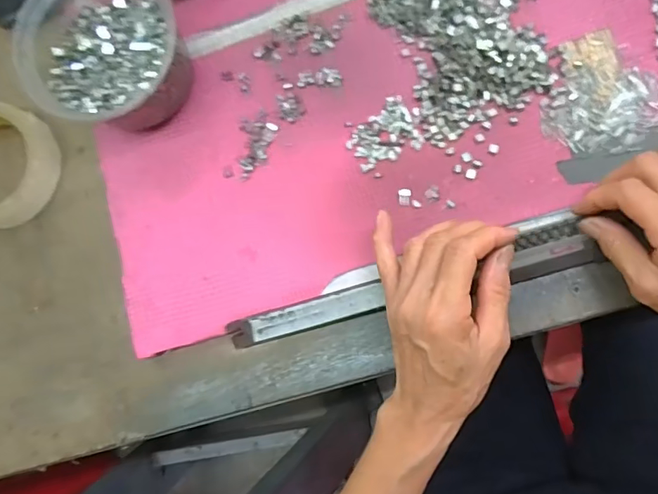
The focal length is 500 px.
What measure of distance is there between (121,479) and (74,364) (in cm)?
56.4

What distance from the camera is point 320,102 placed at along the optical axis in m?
0.403

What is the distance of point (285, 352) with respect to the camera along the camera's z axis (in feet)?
1.261

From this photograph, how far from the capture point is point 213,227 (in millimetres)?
410

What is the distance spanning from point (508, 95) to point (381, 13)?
0.118m

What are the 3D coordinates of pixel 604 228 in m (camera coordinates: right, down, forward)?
(0.178, -0.012, 0.300)

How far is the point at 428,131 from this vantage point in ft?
1.223

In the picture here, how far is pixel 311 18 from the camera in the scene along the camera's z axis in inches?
16.39

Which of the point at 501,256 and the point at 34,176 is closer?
the point at 501,256

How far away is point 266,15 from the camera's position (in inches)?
16.95

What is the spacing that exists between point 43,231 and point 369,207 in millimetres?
280

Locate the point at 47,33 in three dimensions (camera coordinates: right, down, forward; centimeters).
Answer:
(-20.4, -15.7, 43.5)

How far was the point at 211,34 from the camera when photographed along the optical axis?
1.441 feet

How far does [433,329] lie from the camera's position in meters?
0.277

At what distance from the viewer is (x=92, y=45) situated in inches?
16.79

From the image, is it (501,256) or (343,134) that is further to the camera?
(343,134)

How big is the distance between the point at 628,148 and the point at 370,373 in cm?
24.5

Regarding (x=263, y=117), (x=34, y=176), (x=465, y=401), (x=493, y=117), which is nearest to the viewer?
(x=465, y=401)

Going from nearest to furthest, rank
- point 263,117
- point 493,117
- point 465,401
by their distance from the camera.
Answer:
point 465,401 < point 493,117 < point 263,117

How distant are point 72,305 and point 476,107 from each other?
35.2 cm

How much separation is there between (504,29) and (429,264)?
192 millimetres

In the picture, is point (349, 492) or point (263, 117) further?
point (263, 117)

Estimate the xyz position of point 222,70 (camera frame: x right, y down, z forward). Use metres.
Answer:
(-0.079, -0.137, 0.431)
